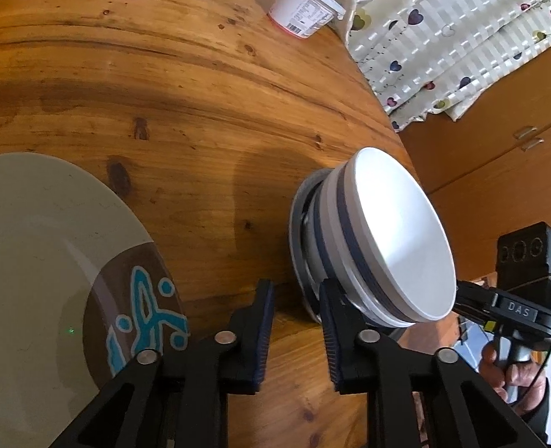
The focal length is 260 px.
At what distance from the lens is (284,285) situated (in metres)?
0.17

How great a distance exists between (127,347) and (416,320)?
0.436ft

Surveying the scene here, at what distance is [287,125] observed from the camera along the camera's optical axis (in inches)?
9.18

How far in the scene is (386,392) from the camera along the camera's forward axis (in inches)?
2.07

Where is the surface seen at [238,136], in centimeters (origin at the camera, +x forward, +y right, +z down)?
(19.2, -2.9, -6.7)

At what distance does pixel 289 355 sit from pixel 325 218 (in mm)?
89

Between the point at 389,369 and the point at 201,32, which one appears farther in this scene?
the point at 201,32

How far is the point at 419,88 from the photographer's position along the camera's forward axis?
2.571 ft

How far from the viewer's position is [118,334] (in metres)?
0.08

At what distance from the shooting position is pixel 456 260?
852mm

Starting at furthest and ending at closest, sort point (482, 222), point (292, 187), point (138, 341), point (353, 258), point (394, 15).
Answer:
point (482, 222) > point (394, 15) > point (292, 187) > point (353, 258) > point (138, 341)

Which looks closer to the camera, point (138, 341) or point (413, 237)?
point (138, 341)

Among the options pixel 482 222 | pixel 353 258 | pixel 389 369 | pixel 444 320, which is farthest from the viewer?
pixel 482 222

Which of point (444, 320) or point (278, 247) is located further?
point (444, 320)

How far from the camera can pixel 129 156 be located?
0.441 feet

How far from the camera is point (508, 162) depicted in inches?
25.51

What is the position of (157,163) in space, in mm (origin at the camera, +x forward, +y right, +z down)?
(144, -72, -36)

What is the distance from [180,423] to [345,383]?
4.7 cm

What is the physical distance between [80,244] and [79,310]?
2.6 centimetres

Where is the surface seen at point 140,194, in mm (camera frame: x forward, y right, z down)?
(132, -76, -16)

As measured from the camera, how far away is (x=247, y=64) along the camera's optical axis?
23.8 cm

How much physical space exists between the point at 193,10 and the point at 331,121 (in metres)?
0.23

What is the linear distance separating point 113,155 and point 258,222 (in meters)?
0.10
